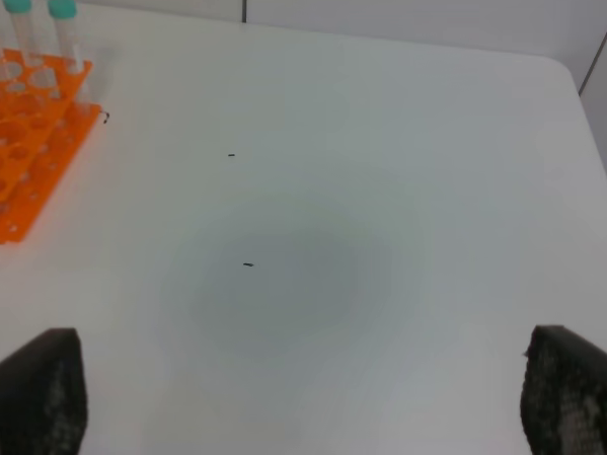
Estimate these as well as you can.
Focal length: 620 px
(1) If the gripper moves 10 centimeters in the direction it points, is it still short of the rack @ (6, 162), or not? True or false?
Solution: true
(2) Sideways distance, fingertips to the rack @ (6, 162)?
Solution: 19.5 centimeters to the left
